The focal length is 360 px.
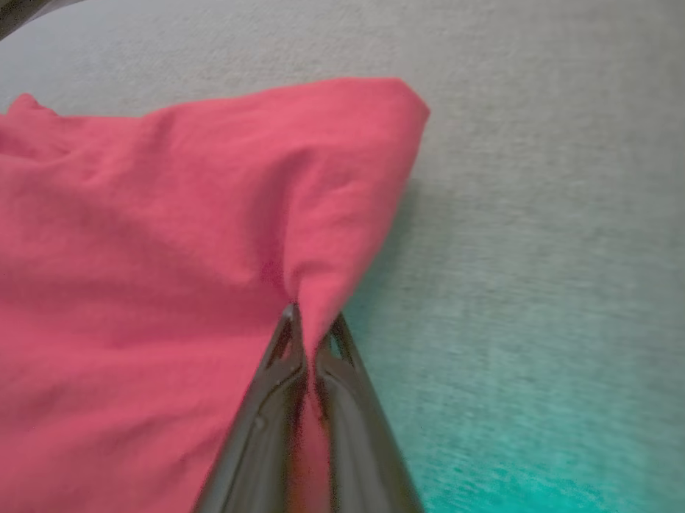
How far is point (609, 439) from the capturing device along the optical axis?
7.9 cm

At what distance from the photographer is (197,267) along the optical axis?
0.099m

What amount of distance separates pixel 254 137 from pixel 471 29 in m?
0.114

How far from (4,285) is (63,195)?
3.5cm

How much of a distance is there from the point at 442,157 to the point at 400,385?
0.247 feet

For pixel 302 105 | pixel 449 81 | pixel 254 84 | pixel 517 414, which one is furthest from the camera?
pixel 254 84

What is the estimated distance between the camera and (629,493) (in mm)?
74

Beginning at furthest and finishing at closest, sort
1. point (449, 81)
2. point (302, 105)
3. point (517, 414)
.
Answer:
point (449, 81) → point (302, 105) → point (517, 414)

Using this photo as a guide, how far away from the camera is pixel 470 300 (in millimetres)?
99

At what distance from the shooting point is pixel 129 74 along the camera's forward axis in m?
0.209

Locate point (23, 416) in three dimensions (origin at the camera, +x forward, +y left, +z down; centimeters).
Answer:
(8.8, 8.8, 4.4)

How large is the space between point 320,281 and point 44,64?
32.1 cm

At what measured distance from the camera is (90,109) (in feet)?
0.643

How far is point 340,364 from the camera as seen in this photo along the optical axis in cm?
7.5

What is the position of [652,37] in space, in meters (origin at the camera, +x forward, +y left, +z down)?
(0.140, -0.110, -0.078)

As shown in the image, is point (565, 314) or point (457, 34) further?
point (457, 34)

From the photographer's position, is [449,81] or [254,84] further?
[254,84]

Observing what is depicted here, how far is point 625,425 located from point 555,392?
15 mm

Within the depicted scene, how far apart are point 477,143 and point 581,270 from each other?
52 millimetres

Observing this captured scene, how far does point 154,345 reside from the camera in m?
0.100

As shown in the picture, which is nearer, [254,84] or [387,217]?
[387,217]

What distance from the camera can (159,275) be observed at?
0.101m

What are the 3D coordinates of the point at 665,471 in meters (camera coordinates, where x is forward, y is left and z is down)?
(0.075, -0.067, 0.044)
